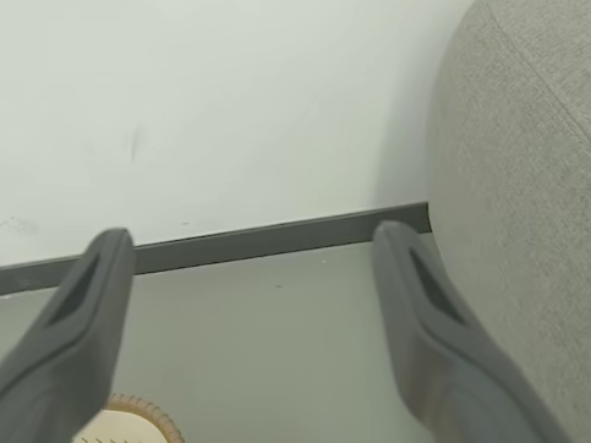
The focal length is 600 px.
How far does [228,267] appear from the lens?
0.717 m

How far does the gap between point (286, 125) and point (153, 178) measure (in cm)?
15.3

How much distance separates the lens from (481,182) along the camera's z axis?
1.265ft

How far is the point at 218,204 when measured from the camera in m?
0.664

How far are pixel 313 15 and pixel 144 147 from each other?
0.211 meters

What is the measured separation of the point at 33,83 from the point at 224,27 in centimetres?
18.9

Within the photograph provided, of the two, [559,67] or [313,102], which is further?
[313,102]

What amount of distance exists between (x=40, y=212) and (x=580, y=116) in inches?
21.50

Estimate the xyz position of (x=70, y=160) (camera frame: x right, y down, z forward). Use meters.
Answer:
(-0.232, -0.064, 0.610)

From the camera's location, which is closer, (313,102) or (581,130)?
(581,130)

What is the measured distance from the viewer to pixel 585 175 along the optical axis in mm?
293

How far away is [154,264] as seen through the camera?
0.715m

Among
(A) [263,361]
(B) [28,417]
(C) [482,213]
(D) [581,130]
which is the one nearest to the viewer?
(B) [28,417]

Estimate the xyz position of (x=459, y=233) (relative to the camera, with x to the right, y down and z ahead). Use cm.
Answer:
(11.3, 0.7, 44.4)

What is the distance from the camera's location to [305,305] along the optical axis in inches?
26.07

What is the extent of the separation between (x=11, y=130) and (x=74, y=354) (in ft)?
1.870

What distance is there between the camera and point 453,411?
0.075 meters

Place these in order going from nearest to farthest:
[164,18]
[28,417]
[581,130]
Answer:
1. [28,417]
2. [581,130]
3. [164,18]

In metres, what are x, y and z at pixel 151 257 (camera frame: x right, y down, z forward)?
(-0.170, 0.041, 0.707)

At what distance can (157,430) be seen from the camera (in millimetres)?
420

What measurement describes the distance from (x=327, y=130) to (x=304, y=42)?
0.098 metres

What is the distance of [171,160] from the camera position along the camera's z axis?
0.618m

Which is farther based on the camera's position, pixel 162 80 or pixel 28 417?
pixel 162 80
